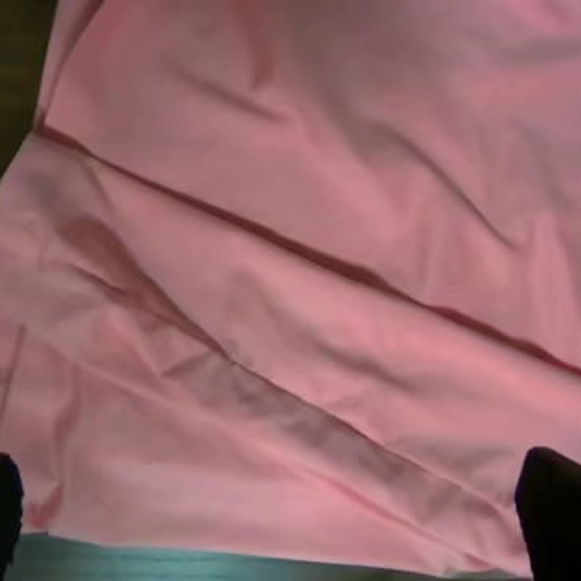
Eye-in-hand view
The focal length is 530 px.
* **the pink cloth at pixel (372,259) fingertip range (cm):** 17
